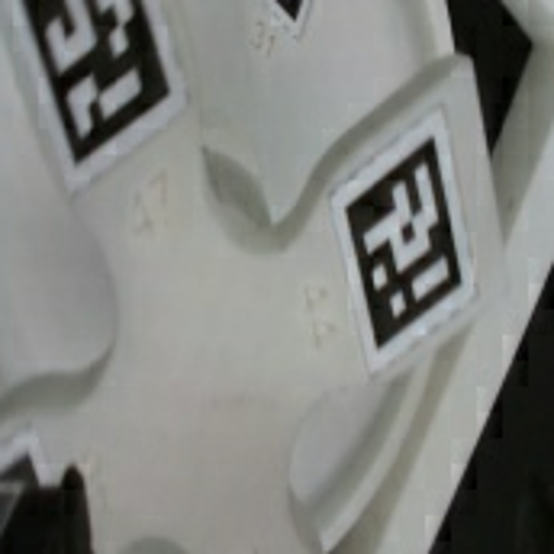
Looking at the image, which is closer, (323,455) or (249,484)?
(249,484)

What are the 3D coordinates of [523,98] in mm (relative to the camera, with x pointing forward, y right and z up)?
(216, 105, 43)

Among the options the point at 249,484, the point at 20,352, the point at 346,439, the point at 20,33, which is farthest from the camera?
the point at 346,439

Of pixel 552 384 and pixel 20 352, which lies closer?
pixel 20 352

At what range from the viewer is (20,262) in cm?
20.6

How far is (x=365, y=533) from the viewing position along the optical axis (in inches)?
9.28

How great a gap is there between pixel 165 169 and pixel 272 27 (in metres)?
0.114

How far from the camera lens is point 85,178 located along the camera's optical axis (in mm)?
99

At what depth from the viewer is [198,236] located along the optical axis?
0.103 meters

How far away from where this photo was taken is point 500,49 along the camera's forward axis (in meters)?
0.217

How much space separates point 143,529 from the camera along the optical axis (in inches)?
4.46

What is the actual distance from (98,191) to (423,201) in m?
0.067

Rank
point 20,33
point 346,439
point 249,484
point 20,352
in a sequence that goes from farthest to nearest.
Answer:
point 346,439
point 20,352
point 249,484
point 20,33

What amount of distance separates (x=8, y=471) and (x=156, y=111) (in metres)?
0.053

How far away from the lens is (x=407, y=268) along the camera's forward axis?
11.0 centimetres

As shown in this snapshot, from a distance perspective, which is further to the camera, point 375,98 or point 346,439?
point 346,439

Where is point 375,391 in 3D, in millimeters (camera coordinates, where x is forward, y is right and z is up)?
(235, 45, -30)

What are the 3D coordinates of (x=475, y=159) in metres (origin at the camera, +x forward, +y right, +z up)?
(0.108, 0.042, 0.014)

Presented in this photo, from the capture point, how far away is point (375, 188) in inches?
4.17

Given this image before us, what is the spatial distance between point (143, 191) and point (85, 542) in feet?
0.126

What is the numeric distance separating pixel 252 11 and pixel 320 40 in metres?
0.028

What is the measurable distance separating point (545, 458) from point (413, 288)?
186mm

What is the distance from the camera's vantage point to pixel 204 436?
0.111 m
